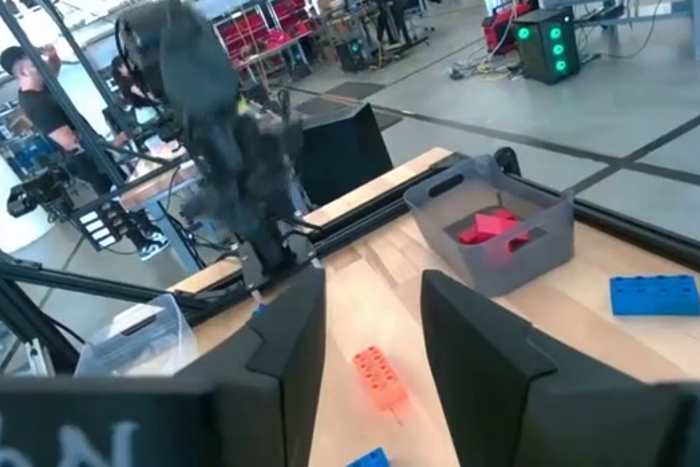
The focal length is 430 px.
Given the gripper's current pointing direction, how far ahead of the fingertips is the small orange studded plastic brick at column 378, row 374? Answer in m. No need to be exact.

about 0.26 metres

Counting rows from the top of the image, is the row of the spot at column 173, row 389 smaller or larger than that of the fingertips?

larger

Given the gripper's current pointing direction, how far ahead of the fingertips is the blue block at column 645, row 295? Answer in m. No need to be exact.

about 0.25 metres

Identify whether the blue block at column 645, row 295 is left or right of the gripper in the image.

right

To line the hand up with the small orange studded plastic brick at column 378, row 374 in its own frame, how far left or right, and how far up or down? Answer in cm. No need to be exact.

3 centimetres right, 24 centimetres down

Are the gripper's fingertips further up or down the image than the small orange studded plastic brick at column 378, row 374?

up

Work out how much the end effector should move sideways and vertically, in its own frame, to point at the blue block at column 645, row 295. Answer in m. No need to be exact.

0.27 metres right, 0.14 metres down

